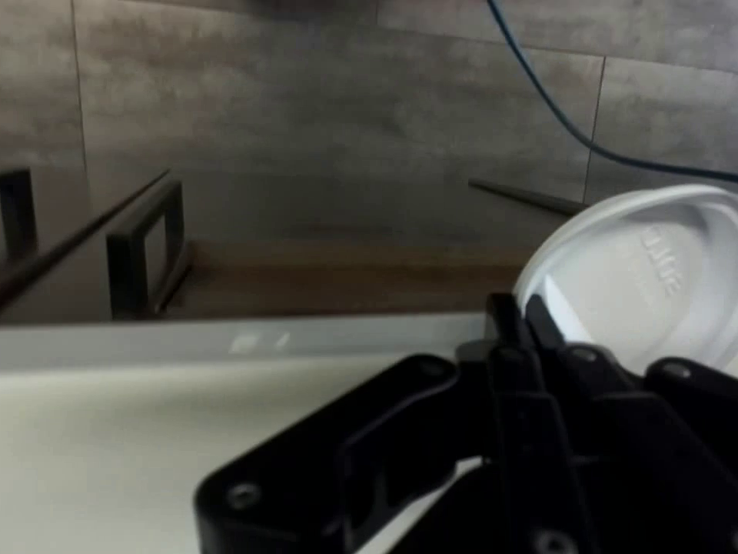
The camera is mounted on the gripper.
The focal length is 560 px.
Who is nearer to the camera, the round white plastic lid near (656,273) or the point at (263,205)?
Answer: The nearer one is the round white plastic lid near (656,273).
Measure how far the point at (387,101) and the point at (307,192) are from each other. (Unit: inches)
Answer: ~14.5 in
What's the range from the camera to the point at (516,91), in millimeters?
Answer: Maybe 1030 mm.
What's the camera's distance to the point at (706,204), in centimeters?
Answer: 16.6 cm from the camera.
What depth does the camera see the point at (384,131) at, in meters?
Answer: About 1.010 m from the camera.
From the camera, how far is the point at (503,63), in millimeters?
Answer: Its depth is about 1011 mm.
